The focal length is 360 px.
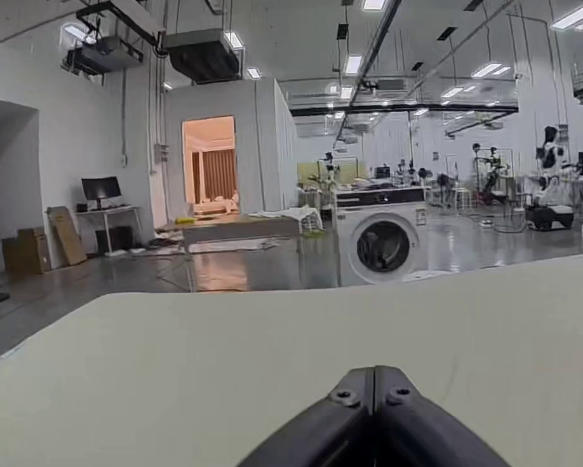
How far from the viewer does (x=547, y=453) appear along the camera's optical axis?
1.053 feet

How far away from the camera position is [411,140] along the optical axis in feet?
26.006

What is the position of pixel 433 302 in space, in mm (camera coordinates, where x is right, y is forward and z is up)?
(386, 932, -197)

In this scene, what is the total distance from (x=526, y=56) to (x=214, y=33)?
621.6 centimetres

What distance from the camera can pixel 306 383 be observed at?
62.3cm

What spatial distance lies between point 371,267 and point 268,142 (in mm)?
5261

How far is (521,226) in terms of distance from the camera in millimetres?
5051

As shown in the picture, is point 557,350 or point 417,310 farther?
point 417,310

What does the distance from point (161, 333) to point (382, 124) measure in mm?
8073

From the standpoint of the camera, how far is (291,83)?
895.8 cm

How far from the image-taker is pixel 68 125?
521.4 centimetres

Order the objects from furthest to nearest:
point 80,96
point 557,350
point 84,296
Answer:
point 80,96 > point 84,296 > point 557,350

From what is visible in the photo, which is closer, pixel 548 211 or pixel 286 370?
pixel 286 370

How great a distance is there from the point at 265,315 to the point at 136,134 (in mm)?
6583

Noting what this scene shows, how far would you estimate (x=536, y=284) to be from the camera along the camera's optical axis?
90.5 cm

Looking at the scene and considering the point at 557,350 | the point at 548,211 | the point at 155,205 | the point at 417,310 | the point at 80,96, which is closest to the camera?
the point at 557,350

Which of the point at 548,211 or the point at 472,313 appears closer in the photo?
the point at 472,313

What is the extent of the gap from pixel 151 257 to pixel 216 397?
5.328 meters

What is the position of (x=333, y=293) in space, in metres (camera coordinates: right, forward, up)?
(0.129, 1.123, -0.191)

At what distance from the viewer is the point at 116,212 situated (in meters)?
6.142

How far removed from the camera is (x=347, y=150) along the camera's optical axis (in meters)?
8.207

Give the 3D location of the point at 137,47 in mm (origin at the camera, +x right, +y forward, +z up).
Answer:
(-3172, 6123, 3481)

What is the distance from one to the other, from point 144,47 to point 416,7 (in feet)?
20.940
